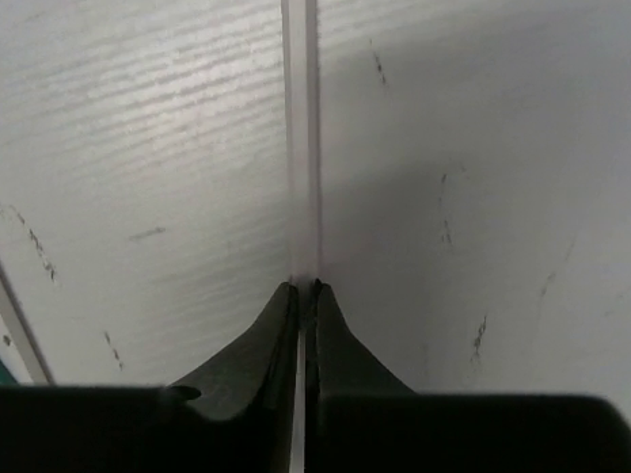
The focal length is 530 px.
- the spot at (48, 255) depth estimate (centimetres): 14.7
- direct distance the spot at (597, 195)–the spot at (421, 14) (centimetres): 6.6
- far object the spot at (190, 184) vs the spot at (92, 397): spot at (190, 184)
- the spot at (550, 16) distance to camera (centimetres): 12.6
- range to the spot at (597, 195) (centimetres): 13.7
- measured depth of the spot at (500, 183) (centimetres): 13.7
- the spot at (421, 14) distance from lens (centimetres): 12.7
